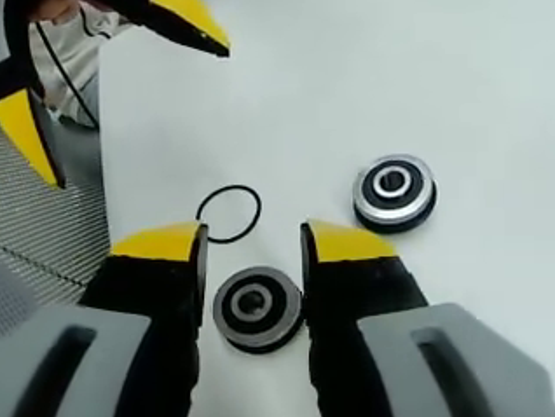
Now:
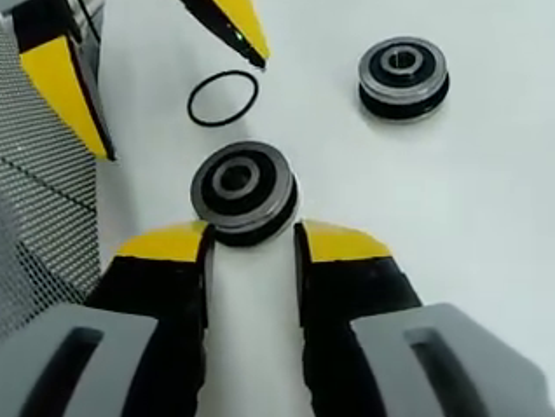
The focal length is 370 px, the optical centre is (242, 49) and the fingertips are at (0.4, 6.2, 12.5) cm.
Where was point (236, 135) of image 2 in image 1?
[245, 251]
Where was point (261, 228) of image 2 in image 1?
[277, 342]
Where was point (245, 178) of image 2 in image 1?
[259, 303]
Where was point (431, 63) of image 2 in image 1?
[420, 178]
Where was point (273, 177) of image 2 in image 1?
[283, 300]
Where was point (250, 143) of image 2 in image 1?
[260, 269]
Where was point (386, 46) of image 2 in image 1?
[377, 166]
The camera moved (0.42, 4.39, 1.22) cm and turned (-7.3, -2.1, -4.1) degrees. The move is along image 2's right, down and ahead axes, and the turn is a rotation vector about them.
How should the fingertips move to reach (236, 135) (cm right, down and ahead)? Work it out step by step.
Match in image 1: (245, 251)
Lens distortion: too large to triangulate
Depth ≈ 18.1 cm
Right of the camera = (x - centre x) × depth / focal length = (236 - 242) × 18.1 / 370 = -0.3 cm
Down from the camera = (y - centre y) × depth / focal length = (135 - 49) × 18.1 / 370 = 4.2 cm
From the fingertips = (right, down, depth) - fingertips = (-0.3, 4.2, 18.1) - (0.4, 6.2, 12.5) = (-0.7, -2.0, 5.6) cm
Between the fingers? no
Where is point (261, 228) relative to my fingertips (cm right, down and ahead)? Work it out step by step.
Match in image 1: (277, 342)
Lens distortion: too large to triangulate
Depth ≈ 12.2 cm
Right of the camera ≈ 0.7 cm
Down from the camera ≈ 6.4 cm
From the fingertips = (right, down, depth) - fingertips = (0.7, 6.4, 12.2) - (0.4, 6.2, 12.5) = (0.3, 0.2, -0.3) cm
Between the fingers? yes
